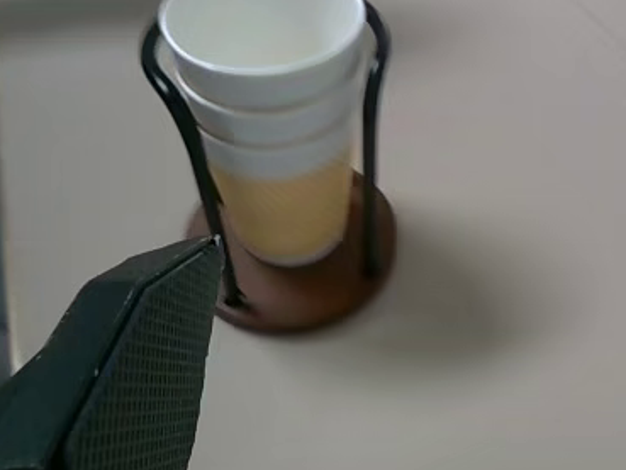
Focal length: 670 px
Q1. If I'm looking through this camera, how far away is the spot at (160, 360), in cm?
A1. 8.0 cm

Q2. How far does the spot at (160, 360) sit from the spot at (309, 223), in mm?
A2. 199 mm

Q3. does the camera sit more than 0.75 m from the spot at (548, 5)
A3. no

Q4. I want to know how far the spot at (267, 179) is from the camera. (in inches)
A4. 9.6 in

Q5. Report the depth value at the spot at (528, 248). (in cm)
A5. 31.9 cm

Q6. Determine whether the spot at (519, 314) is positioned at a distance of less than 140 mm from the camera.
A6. no

